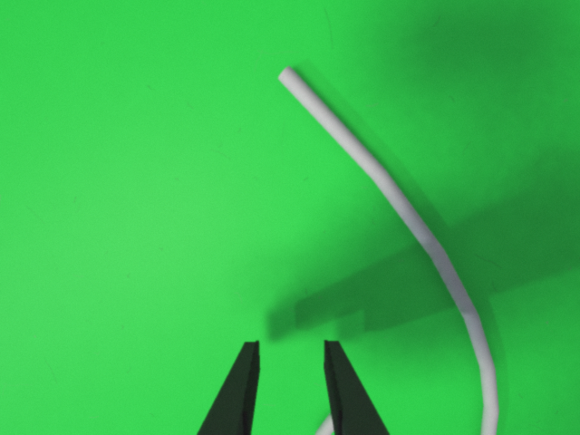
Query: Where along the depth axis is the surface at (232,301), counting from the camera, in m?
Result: 0.125m
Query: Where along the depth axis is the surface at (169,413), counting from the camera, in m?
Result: 0.139m
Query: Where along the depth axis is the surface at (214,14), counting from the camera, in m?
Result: 0.101m
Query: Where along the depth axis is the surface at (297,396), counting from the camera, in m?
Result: 0.135m
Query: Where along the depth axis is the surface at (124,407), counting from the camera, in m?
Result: 0.139m
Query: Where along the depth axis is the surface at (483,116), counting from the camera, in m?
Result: 0.106m
